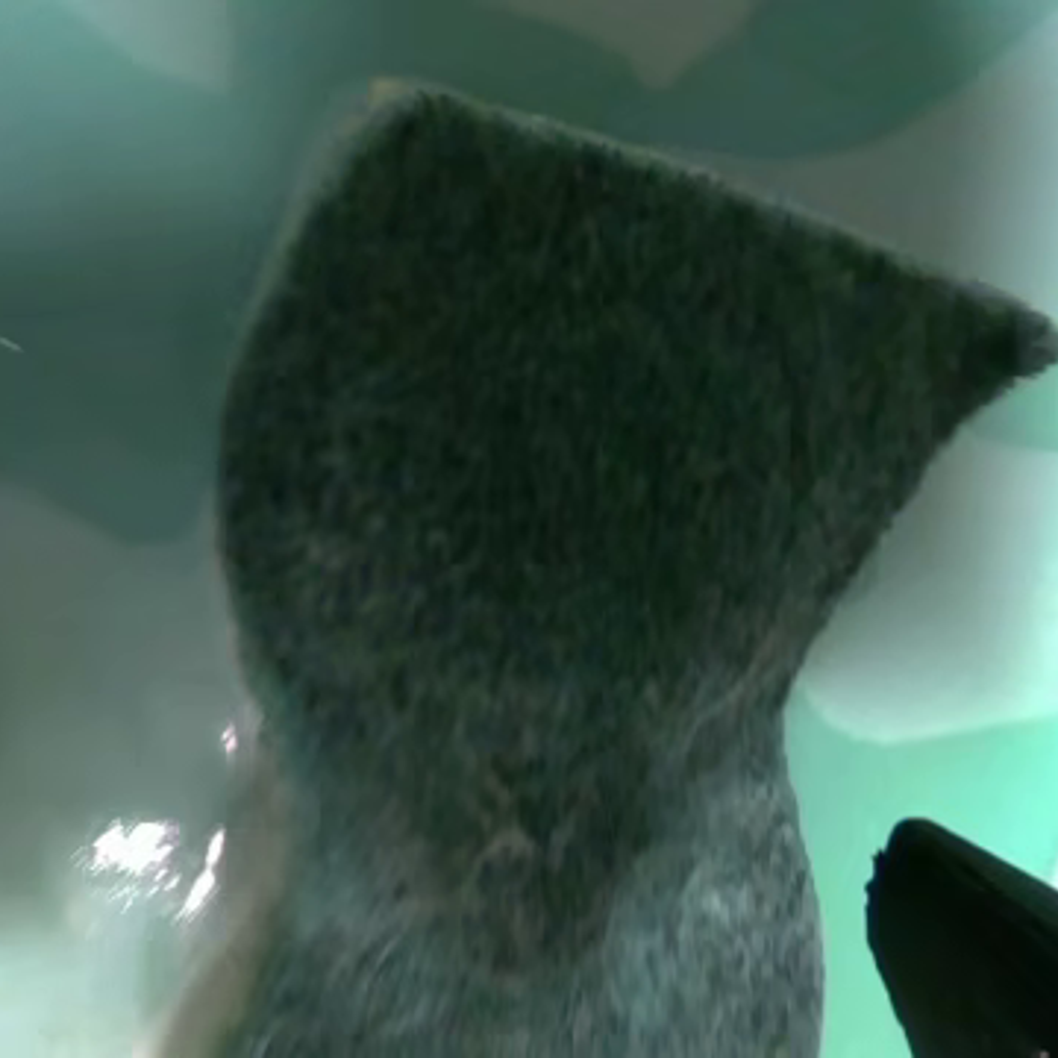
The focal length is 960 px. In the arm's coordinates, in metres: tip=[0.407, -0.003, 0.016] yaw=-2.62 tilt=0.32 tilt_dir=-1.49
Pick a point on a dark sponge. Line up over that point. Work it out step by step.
Dark sponge: pixel (606, 392)
Spot straight below the gripper: (393, 793)
Offset right in the picture ≈ 0.015 m
Offset up in the picture ≈ 0.047 m
Picture right, in the arm's axes = (cos(yaw), sin(yaw)) = (cos(-2.62), sin(-2.62)) = (-0.867, -0.498)
Picture up, in the arm's axes = (-sin(yaw), cos(yaw)) = (0.498, -0.867)
Move = offset right * picture right + offset up * picture up = 0.015 * (-0.867, -0.498) + 0.047 * (0.498, -0.867) = (0.010, -0.048) m
Goal = tip + move = (0.407, -0.003) + (0.010, -0.048) = (0.417, -0.051) m
Distance to move = sqrt(0.010^2 + (-0.048)^2) = 0.049 m
Lined up already (within 0.02 m)? 0.049 >= 0.02, so no
